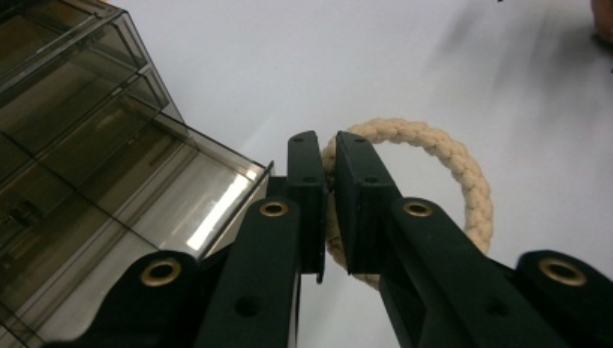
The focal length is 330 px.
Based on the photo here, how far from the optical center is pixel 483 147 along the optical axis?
9.48 inches

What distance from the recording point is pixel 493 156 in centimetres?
23.6

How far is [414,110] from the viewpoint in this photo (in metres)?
0.26

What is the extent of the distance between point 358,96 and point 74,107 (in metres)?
0.20

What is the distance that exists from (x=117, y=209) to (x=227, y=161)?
81 millimetres

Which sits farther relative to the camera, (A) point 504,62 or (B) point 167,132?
(A) point 504,62

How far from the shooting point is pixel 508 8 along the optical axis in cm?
32.8

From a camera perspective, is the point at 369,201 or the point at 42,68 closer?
the point at 369,201

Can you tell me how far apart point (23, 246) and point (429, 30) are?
0.37 m

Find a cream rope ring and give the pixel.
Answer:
[459, 161]

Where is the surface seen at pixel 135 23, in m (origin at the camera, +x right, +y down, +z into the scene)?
(-0.178, -0.157, 0.335)

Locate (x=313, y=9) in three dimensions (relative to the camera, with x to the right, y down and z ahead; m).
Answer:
(0.008, -0.172, 0.339)

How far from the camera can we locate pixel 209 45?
1.030 feet

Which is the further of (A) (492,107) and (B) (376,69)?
(B) (376,69)

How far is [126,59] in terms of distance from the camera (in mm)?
179

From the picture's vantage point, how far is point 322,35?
31.7 cm

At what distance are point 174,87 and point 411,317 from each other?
278 millimetres

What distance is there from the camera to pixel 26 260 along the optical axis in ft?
0.66
